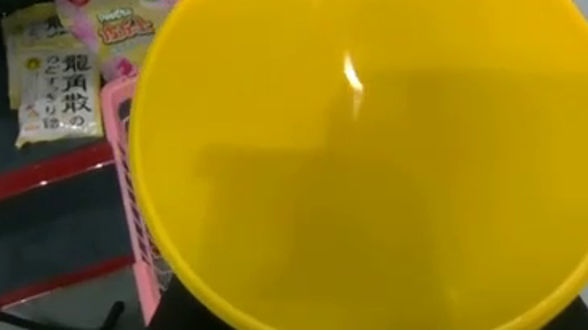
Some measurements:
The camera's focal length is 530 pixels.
depth of the surface at (74,16)
(A) 32.1 cm (B) 75.8 cm (C) 49.3 cm
B
How much greater is the camera distance to the surface at (82,325) than to the surface at (15,92)?
(A) 37.1 cm (B) 18.0 cm
A
At what distance from the camera does the surface at (8,146) appear?
(A) 45.3 cm (B) 24.2 cm (C) 12.9 cm (D) 84.8 cm
D
Is the gap between the camera and the surface at (108,71) smaller than 50 cm?
(A) No (B) Yes
A
